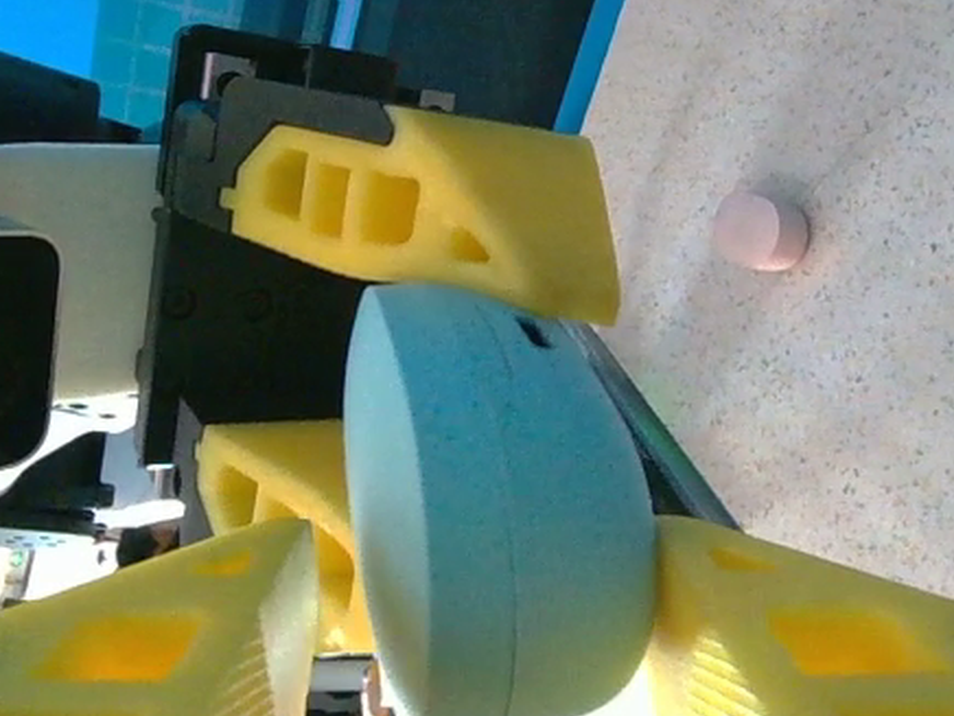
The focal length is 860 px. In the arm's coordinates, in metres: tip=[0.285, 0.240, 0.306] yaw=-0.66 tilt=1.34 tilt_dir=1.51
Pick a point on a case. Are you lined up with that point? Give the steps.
Case: pixel (493, 539)
Where the gripper would land if lowered vertically: (475, 559)
Error right in the image ≈ 0.016 m
Error up in the image ≈ 0.000 m
Image right, in the arm's axes = (cos(yaw), sin(yaw)) = (cos(-0.66), sin(-0.66)) = (0.790, -0.613)
Image up, in the arm's axes = (-sin(yaw), cos(yaw)) = (0.613, 0.790)
Move = error right * image right + error up * image up = 0.016 * (0.790, -0.613) + 0.000 * (0.613, 0.790) = (0.013, -0.010) m
Goal = tip + move = (0.285, 0.240) + (0.013, -0.010) = (0.298, 0.230) m
Distance to move = sqrt(0.013^2 + (-0.010)^2) = 0.016 m
Lined up (within 0.02 m)? 0.016 < 0.02, so yes
